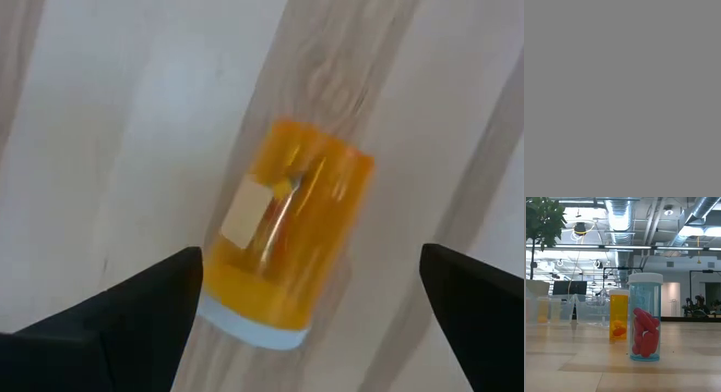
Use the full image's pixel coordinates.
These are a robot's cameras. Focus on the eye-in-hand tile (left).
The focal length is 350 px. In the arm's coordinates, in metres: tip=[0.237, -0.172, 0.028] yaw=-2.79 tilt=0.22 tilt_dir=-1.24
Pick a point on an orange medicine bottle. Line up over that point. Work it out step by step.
Orange medicine bottle: pixel (290, 234)
Spot straight below the gripper: (305, 246)
Error right in the image ≈ -0.005 m
Error up in the image ≈ 0.004 m
Image right, in the arm's axes = (cos(yaw), sin(yaw)) = (cos(-2.79), sin(-2.79)) = (-0.939, -0.344)
Image up, in the arm's axes = (-sin(yaw), cos(yaw)) = (0.344, -0.939)
Move = error right × image right + error up × image up = -0.005 × (-0.939, -0.344) + 0.004 × (0.344, -0.939) = (0.006, -0.002) m
Goal = tip + move = (0.237, -0.172) + (0.006, -0.002) = (0.243, -0.174) m
Length of the move = √(0.006² + (-0.002)²) = 0.006 m
Lined up before moving (within 0.02 m)? 0.006 < 0.02, so yes
